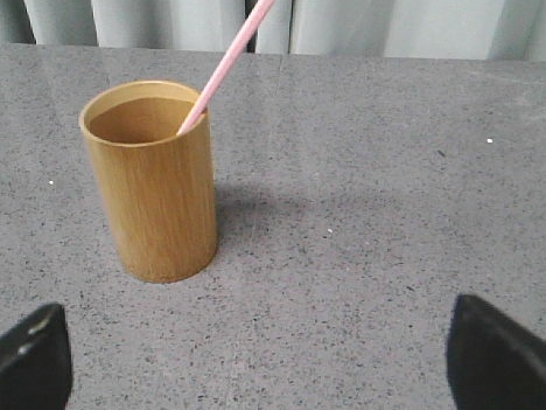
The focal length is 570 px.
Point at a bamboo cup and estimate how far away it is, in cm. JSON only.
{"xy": [153, 174], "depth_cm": 35.9}
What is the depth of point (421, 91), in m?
0.63
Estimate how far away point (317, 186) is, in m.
0.51
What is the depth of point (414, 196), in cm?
50.1
